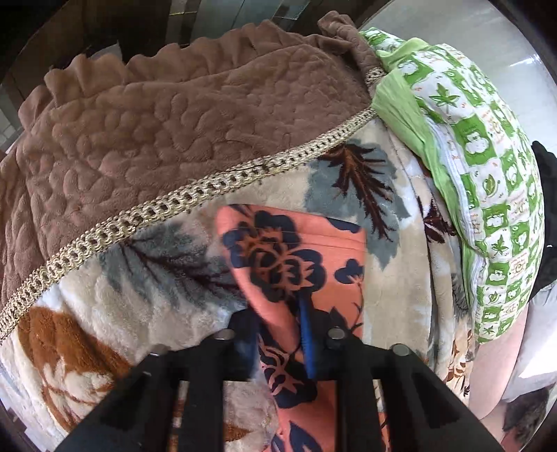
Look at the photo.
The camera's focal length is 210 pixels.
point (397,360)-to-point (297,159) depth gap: 5.7 cm
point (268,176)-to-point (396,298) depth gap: 4.2 cm
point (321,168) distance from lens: 12.3 cm
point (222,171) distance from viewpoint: 9.2 cm
